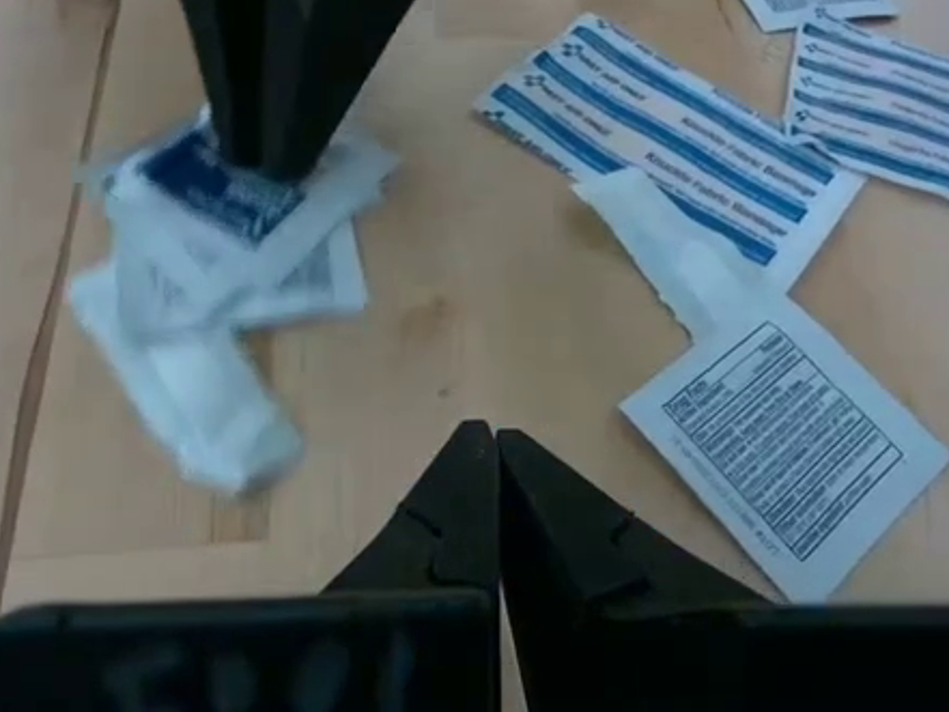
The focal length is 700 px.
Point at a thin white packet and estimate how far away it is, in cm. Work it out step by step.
Location: (214, 418)
Edge pixels: (136, 404), (231, 338)
Span in the image = sqrt((231 - 136)^2 + (404 - 338)^2) = 116 px
Physical span: about 2.2 cm
Distance = focal length * physical span / span in the image = 700 * 2.2 / 116 = 13.3 cm
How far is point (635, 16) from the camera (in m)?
0.204
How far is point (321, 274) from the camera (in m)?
0.150
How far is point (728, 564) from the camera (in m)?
0.125
